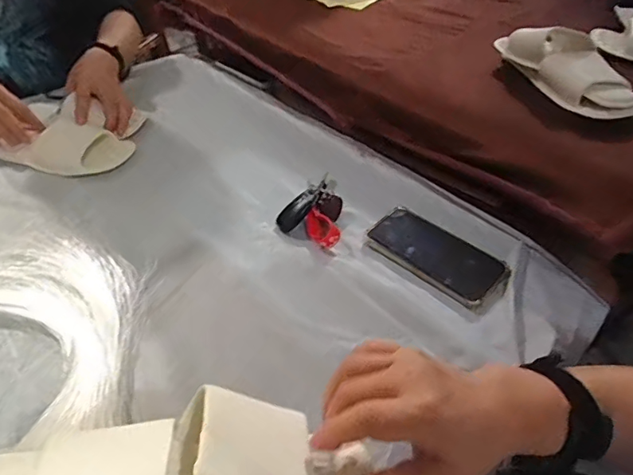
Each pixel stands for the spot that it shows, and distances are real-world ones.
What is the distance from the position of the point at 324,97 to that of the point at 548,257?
0.427 metres

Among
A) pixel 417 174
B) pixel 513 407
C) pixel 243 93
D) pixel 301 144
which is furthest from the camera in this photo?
pixel 243 93

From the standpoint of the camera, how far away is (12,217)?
65.7 cm

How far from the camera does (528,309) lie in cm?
50.6

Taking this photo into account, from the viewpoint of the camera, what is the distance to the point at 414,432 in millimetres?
270

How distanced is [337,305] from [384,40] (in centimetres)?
47.6

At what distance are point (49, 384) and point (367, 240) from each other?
362 millimetres

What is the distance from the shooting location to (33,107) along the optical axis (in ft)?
2.983

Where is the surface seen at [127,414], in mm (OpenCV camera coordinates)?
(-166, 157, 441)

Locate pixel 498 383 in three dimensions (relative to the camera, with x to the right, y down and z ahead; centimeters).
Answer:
(12.4, 9.9, 32.0)

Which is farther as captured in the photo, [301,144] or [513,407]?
[301,144]

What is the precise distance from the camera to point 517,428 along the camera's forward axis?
299 millimetres

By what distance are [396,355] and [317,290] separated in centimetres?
24.0

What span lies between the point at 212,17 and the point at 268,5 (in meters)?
0.115

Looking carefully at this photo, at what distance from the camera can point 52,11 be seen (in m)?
0.948

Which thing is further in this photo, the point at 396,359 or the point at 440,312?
the point at 440,312

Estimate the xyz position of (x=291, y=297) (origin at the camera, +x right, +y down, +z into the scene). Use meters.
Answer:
(-0.027, 0.066, 0.538)

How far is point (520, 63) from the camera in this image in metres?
0.673

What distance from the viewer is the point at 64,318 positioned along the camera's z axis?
1.742ft

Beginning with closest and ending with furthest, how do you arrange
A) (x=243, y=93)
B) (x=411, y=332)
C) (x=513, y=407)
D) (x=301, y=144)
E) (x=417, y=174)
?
(x=513, y=407) → (x=411, y=332) → (x=417, y=174) → (x=301, y=144) → (x=243, y=93)

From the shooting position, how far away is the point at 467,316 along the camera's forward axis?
508 mm

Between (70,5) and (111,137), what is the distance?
0.386 meters

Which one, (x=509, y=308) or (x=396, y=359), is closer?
(x=396, y=359)
